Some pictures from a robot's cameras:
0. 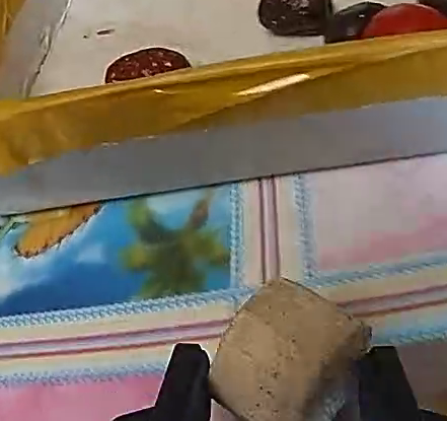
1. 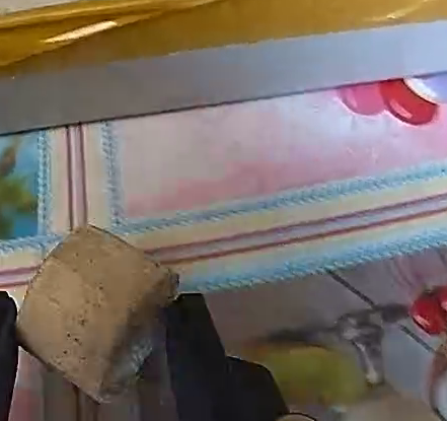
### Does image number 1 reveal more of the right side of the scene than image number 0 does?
Yes.

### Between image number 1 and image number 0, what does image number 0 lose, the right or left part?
Right.

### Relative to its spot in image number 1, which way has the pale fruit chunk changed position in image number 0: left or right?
Right.

